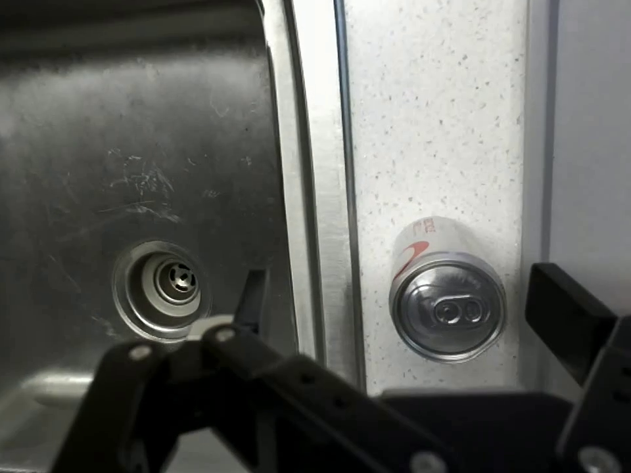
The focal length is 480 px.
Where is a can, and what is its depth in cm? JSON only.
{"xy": [445, 291], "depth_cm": 23.3}
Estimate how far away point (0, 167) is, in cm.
52.2
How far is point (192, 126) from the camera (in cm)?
47.7
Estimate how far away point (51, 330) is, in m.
0.562
